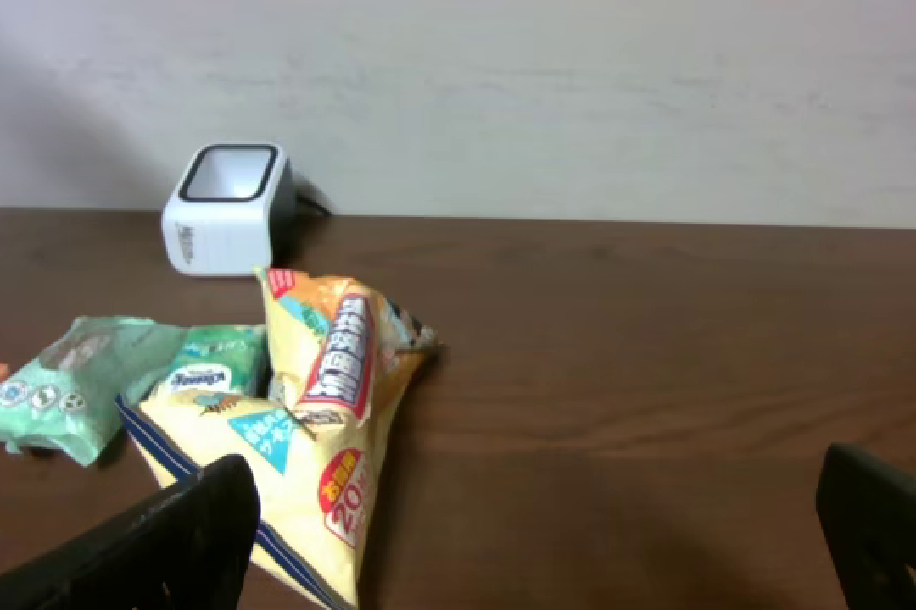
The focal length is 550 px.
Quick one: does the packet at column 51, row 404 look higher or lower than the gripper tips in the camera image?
higher
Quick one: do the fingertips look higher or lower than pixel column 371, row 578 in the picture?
higher
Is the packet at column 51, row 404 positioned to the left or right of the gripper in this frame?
left
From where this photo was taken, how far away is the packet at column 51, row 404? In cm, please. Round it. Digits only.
29
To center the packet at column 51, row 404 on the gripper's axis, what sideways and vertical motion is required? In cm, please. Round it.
left 25 and down 10
